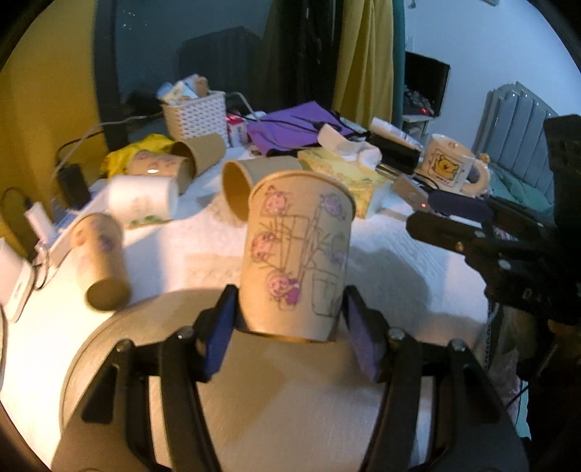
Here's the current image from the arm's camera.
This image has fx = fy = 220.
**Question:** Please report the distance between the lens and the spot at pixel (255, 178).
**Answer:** around 21.6 centimeters

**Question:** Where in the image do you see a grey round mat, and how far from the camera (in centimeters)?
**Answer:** (291, 399), 12.8 centimeters

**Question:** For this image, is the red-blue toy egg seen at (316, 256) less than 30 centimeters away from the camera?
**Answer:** red-blue toy egg not visible

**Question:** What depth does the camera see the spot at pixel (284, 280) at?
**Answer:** around 9.7 centimeters

